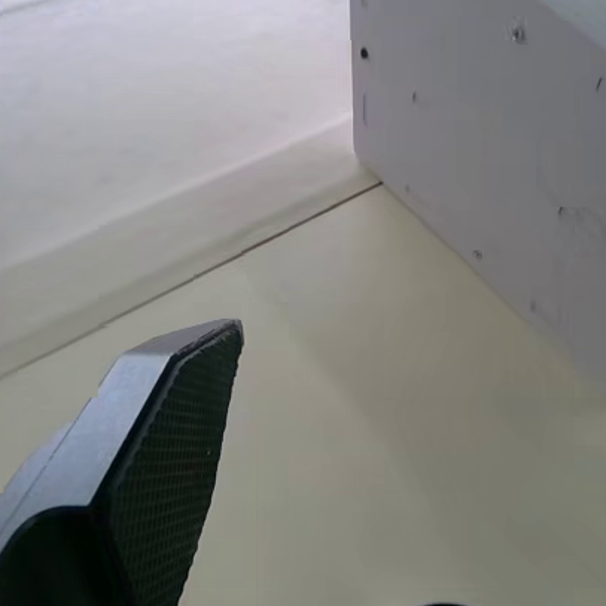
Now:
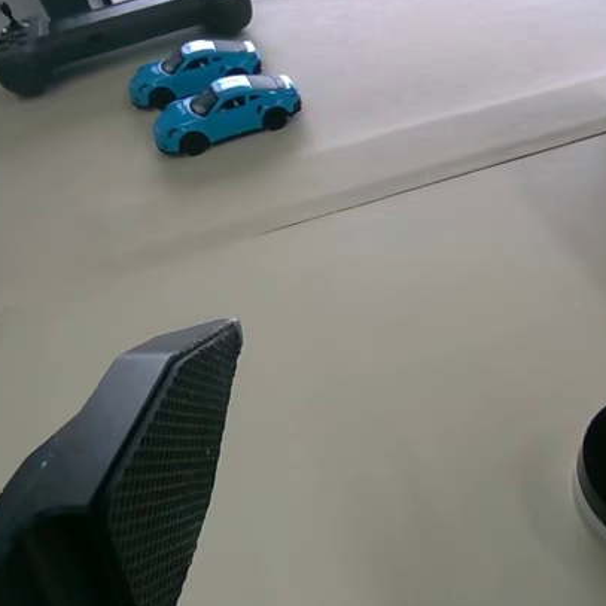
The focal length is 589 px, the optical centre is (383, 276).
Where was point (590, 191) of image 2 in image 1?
[343, 280]
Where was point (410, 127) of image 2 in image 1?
[122, 217]
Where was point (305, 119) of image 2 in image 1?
out of view
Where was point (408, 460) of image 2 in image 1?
out of view
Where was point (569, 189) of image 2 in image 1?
[320, 282]
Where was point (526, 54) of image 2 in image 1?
[257, 98]
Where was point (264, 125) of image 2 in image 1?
out of view
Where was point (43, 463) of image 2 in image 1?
on the gripper
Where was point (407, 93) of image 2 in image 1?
[116, 166]
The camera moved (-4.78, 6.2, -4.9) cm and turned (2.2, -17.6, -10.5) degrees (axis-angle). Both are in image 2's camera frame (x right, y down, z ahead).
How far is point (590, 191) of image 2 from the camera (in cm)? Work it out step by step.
Match in image 1: (343, 280)
Lens distortion: small
Corrected for the turn = (343, 280) rotated by (-2.2, 17.6, 10.5) degrees = (524, 313)
Parallax in y = 313 - 191 = 122 px
Pixels from centre = 313 - 276 = 37 px
Depth = (focal length * move down - pixels from centre * move ahead) / parallax = (589 * 6.2 - 37 * (-4.9)) / 122 = (3651.8 - (-181.3)) / 122 = 3833.1 / 122 = 31.4 cm
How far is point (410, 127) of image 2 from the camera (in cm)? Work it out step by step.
Match in image 1: (122, 217)
Lens distortion: small
Corrected for the turn = (122, 217) rotated by (-2.2, 17.6, 10.5) degrees = (329, 217)
Parallax in y = 217 - 127 = 90 px
Pixels from centre = 217 - 276 = -59 px
Depth = (focal length * move down - pixels from centre * move ahead) / parallax = (589 * 6.2 - (-59) * (-4.9)) / 90 = (3651.8 - 289.1) / 90 = 3362.7 / 90 = 37.4 cm
